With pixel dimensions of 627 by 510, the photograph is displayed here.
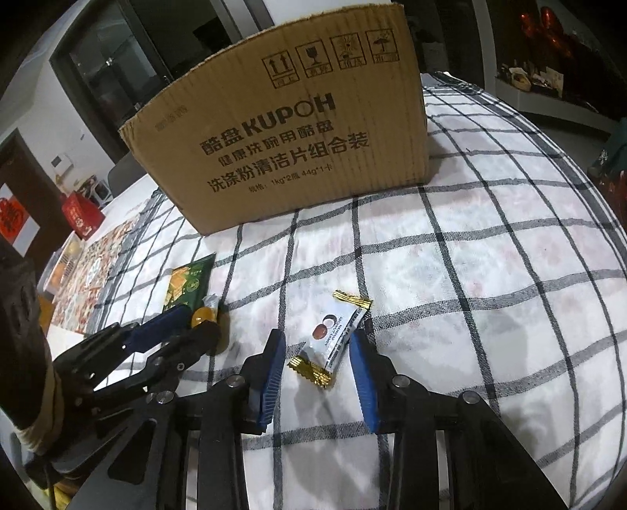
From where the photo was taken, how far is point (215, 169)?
171mm

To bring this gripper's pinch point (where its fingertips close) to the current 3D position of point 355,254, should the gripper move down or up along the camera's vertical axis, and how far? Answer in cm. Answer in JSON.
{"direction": "up", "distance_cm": 4.8}

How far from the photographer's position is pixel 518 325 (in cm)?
10.3

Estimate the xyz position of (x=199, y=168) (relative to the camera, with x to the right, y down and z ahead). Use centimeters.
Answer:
(-9.6, -8.3, 16.8)

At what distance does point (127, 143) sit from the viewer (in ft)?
0.444

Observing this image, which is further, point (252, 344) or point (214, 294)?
point (214, 294)

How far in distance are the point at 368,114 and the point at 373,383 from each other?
0.513 feet

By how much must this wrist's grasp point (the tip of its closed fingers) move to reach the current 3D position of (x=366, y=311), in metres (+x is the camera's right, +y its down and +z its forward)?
(0.028, -0.012, 0.009)

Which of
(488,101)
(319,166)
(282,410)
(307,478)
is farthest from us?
(488,101)

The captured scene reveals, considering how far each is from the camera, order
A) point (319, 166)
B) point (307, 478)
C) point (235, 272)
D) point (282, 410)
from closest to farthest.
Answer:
point (307, 478) → point (282, 410) → point (319, 166) → point (235, 272)

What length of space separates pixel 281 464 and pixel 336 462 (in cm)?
3.2

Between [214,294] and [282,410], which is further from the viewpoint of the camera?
[214,294]

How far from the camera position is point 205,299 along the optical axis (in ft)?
0.622

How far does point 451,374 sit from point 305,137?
0.175 metres

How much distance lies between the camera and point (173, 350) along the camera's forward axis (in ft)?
0.382

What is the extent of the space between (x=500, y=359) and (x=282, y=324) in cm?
13.8

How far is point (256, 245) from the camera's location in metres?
0.209

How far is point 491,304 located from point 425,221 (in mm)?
78

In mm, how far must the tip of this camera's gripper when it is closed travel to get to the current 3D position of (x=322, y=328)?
8

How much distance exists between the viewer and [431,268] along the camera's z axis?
0.474 ft

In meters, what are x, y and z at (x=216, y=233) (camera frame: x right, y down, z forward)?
(-0.106, -0.038, 0.236)

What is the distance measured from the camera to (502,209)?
14.7cm

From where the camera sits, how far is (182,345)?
0.122 metres

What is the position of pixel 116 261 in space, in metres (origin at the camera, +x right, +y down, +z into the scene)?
(-0.370, -0.016, 0.331)

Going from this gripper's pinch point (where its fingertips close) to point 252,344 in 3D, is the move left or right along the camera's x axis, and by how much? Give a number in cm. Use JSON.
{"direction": "left", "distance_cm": 4.5}

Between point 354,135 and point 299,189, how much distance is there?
0.214 feet

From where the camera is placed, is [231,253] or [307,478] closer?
[307,478]
